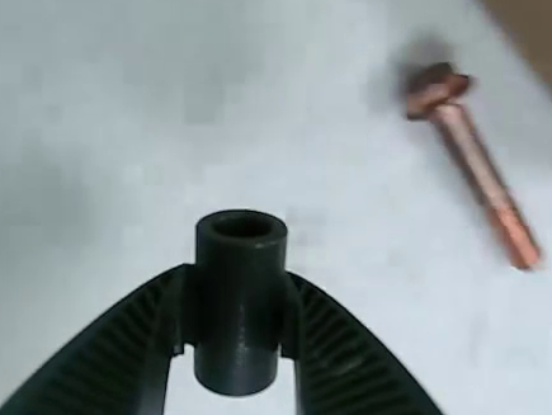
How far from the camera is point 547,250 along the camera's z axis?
190 millimetres

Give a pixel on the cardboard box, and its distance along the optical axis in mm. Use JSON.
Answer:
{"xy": [550, 22], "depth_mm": 148}

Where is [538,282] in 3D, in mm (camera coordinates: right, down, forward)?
(87, 25, 193)

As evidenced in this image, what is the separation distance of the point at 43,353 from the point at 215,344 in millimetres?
87

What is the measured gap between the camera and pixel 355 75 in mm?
172

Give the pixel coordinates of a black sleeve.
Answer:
(241,241)

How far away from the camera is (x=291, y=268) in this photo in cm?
18.5

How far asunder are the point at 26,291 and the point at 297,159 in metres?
0.095

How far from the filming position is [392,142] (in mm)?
177

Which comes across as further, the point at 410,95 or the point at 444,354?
the point at 444,354

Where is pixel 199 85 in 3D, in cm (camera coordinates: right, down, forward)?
(-2.3, -3.6, 16.9)

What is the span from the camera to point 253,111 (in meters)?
0.172

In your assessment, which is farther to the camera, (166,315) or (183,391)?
(183,391)

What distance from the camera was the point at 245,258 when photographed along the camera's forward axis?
11.8 centimetres

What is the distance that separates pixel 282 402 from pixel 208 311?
0.274 feet

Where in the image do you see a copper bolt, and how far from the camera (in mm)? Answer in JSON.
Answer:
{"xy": [472, 166], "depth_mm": 169}

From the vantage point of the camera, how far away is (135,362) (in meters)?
0.099

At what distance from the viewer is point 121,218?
6.94 inches

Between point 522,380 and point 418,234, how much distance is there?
0.215ft

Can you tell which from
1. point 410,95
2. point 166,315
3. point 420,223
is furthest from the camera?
point 420,223
